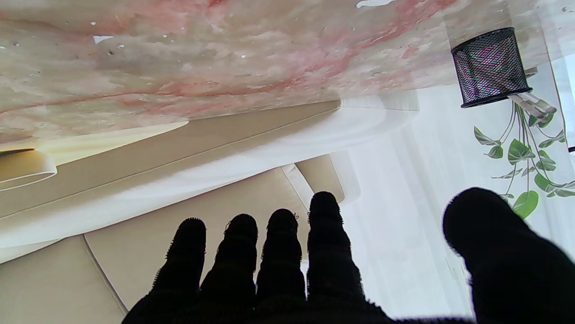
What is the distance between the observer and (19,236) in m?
0.396

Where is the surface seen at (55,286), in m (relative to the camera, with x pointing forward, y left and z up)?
(0.391, 0.363, -0.204)

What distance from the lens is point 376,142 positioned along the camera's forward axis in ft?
2.143

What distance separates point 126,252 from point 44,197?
172 millimetres

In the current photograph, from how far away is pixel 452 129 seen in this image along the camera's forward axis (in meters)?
0.757

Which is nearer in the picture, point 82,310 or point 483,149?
point 82,310

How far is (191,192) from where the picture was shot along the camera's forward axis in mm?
480

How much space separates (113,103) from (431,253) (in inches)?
30.04

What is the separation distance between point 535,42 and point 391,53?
33.0cm

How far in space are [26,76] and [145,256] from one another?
327mm

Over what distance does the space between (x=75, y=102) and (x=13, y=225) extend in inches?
10.78

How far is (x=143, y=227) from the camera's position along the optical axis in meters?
0.446

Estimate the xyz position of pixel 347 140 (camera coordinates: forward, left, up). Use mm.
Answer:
(617, -171, 53)

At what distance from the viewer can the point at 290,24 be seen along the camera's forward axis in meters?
0.233

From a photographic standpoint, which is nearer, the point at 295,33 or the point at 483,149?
the point at 295,33

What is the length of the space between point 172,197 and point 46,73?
0.933ft

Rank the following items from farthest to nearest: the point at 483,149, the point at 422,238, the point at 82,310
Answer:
the point at 483,149
the point at 422,238
the point at 82,310

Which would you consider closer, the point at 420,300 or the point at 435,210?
the point at 420,300

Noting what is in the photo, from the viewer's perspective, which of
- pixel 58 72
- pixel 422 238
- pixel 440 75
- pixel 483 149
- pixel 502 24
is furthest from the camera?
pixel 483 149

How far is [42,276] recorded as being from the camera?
15.34 inches

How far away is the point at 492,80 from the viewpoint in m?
0.370

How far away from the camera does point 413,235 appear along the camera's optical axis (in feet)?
2.064

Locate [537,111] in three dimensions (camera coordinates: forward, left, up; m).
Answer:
(0.336, -0.360, 0.069)
